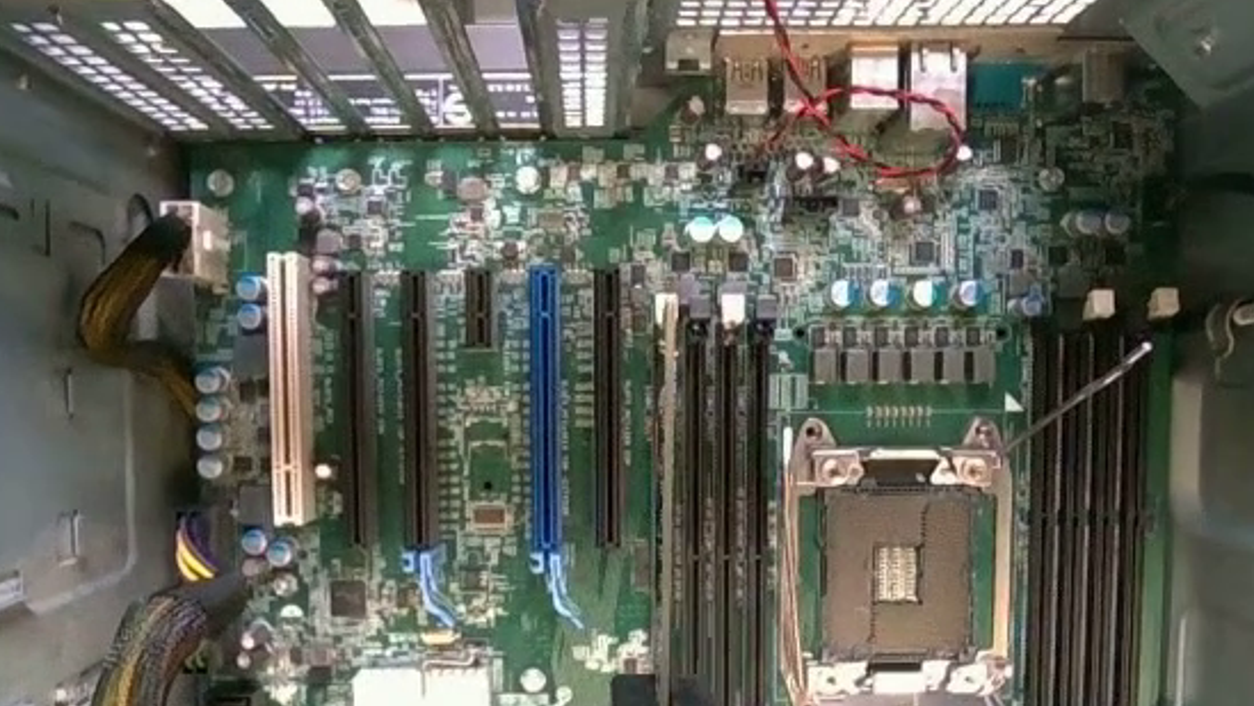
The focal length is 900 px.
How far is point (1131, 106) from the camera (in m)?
0.289
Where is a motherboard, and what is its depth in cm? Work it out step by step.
Position in the image: (693, 396)
Edges: (196, 439), (1164, 462)
Size in the image = sqrt((1164 - 196)^2 + (462 - 439)^2) = 968 px
Real size ≈ 31.7 cm
Distance from the camera = focal length * real size / size in the image = 900 * 31.7 / 968 = 29.5 cm
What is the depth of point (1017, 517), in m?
0.297
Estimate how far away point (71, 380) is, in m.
0.237
